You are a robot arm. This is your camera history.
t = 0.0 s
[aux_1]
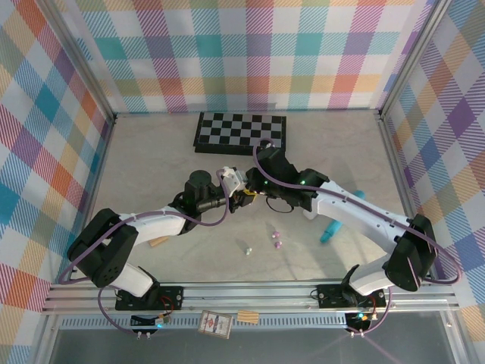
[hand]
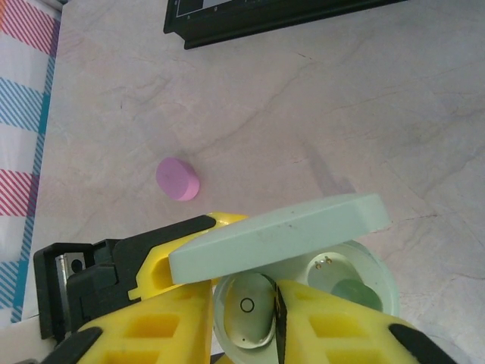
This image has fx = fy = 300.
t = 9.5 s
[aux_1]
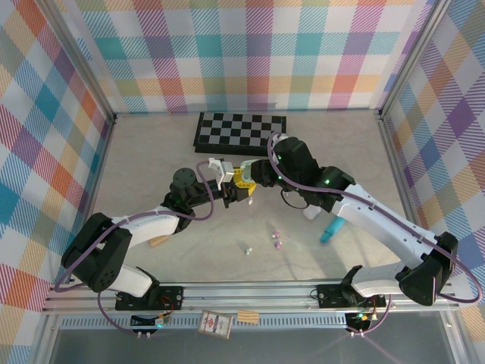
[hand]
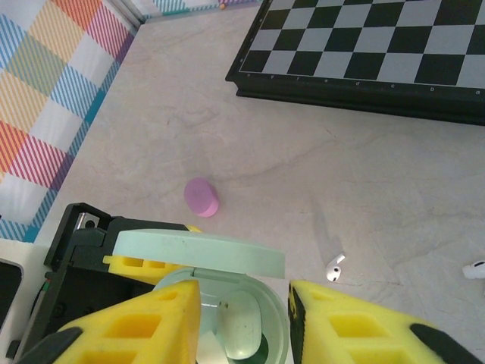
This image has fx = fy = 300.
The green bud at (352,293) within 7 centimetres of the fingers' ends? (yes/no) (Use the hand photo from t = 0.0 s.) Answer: Yes.
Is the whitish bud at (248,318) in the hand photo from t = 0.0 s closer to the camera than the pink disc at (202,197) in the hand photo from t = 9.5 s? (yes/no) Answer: Yes.
